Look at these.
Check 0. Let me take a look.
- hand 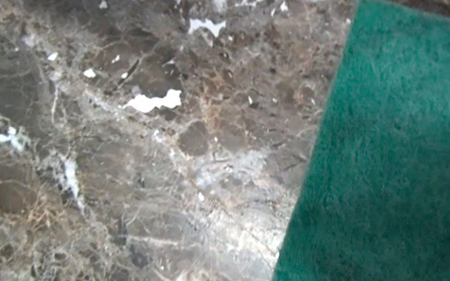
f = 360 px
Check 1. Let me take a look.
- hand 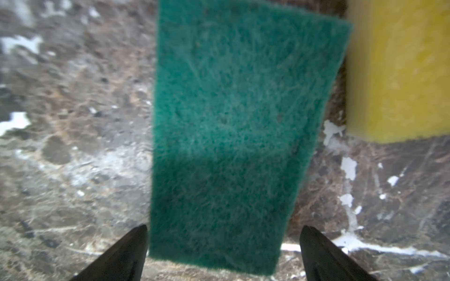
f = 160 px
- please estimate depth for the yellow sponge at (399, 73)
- 5.8 cm
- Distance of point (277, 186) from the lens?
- 7.1 cm
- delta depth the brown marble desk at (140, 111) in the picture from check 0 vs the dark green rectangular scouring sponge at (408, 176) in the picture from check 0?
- 8.0 cm
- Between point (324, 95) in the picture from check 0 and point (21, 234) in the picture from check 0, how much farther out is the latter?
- 9.0 cm
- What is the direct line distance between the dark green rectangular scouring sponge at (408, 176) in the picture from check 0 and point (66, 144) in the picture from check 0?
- 18.4 cm
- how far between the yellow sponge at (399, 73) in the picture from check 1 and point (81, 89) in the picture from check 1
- 13.9 cm
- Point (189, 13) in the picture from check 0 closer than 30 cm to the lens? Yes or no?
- Yes
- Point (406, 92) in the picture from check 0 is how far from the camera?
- 12.3 cm
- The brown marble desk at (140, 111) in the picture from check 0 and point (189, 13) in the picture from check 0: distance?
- 5.2 cm
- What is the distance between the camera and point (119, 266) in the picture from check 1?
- 6.9 cm
